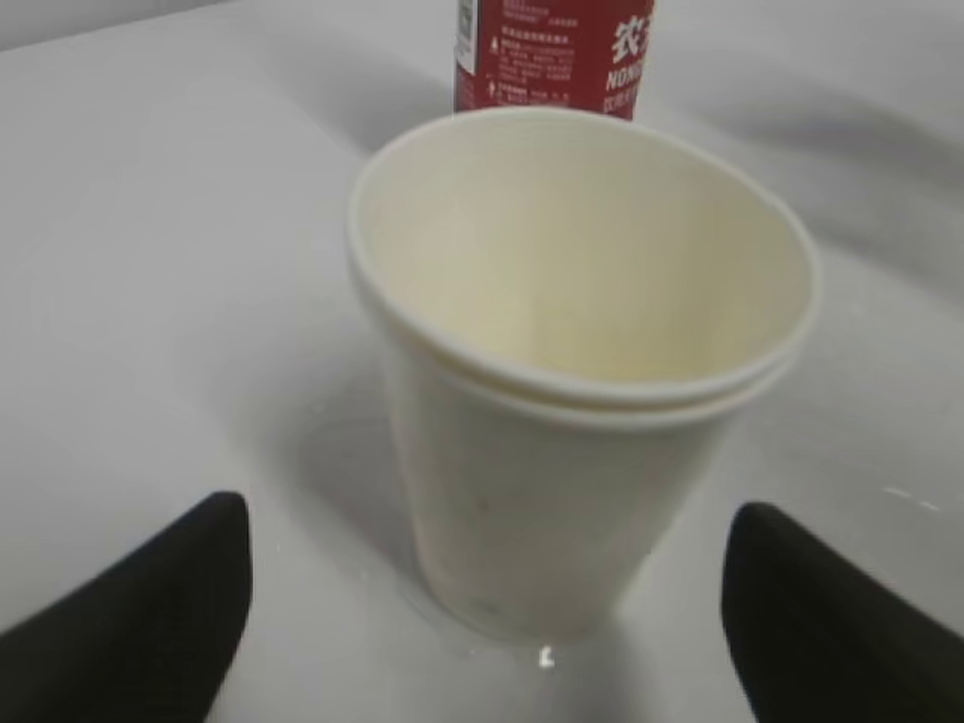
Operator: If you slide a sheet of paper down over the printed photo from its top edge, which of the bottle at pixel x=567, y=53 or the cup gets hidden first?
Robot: the bottle
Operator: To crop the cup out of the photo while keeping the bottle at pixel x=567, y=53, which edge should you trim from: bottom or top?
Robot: bottom
